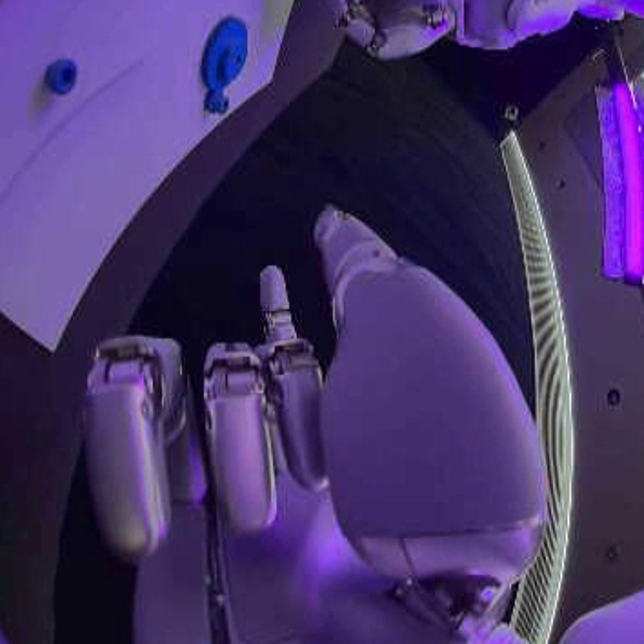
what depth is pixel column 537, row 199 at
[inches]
50.4

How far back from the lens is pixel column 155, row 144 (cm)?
16.7

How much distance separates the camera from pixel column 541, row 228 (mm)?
1206

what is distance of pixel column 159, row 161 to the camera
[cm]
18.4

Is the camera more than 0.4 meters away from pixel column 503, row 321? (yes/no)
Yes

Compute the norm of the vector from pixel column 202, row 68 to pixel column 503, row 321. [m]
1.338

